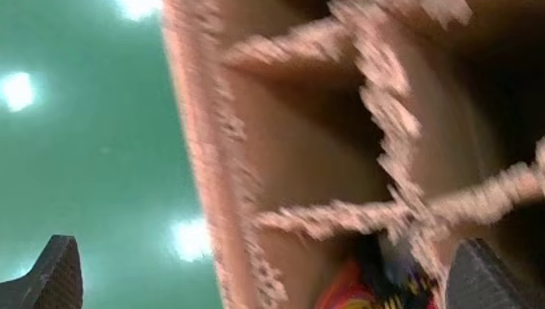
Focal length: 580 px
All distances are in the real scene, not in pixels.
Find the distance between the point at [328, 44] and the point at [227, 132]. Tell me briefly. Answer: About 6.7 centimetres apart.
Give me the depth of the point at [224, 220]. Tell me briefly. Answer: 29.0 centimetres, roughly.
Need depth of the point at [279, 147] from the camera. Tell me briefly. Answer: Close to 33.2 centimetres.
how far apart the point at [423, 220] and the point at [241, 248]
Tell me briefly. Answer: Roughly 9.0 centimetres in a straight line.
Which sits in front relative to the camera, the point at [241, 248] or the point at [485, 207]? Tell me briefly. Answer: The point at [485, 207] is the nearer one.
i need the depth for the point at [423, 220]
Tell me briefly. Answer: Roughly 25.0 centimetres from the viewpoint.
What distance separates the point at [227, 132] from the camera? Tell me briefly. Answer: Approximately 30.9 centimetres.
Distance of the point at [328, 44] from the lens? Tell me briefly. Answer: Maybe 29.8 centimetres.
